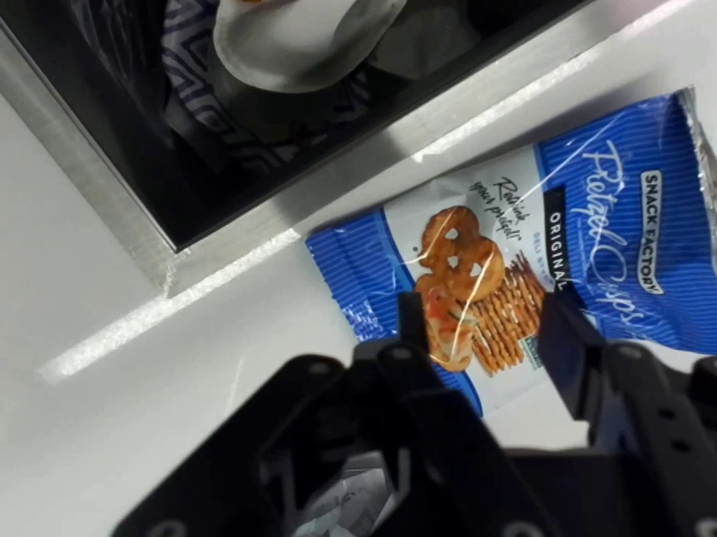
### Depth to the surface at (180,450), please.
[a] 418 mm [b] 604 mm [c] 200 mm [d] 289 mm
[d]

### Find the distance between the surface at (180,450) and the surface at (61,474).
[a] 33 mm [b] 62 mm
[b]

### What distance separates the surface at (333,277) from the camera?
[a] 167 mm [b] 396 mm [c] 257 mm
[c]

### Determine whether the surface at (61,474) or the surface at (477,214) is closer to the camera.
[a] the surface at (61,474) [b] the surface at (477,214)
[b]

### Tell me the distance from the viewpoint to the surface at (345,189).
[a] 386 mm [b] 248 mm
[b]

